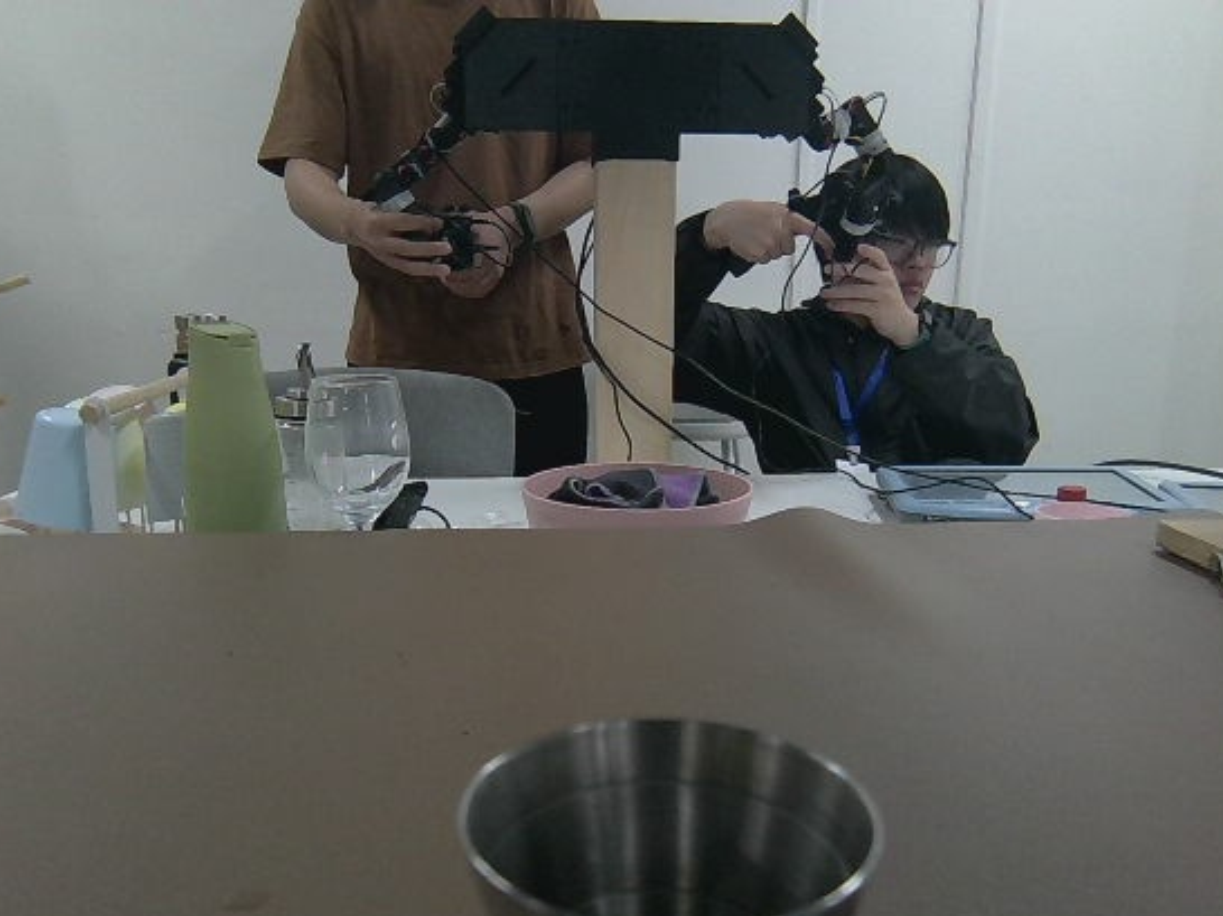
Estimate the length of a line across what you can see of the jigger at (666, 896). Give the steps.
True size ≈ 4.3 cm
Edge pixels: (482, 896), (856, 896)
Apparent size = 856 − 482 = 374 px
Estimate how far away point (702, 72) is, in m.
1.20
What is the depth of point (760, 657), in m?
0.48
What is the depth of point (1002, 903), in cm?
29.8
